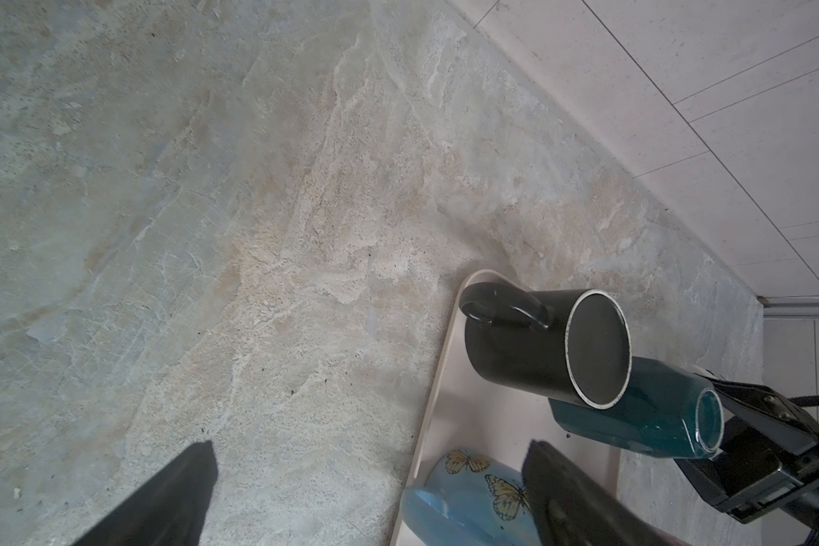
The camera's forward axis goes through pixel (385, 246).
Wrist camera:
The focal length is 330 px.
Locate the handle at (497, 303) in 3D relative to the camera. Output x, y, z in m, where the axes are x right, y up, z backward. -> (0.093, -0.025, -0.243)
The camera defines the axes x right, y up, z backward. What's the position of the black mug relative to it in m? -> (0.125, -0.049, -0.235)
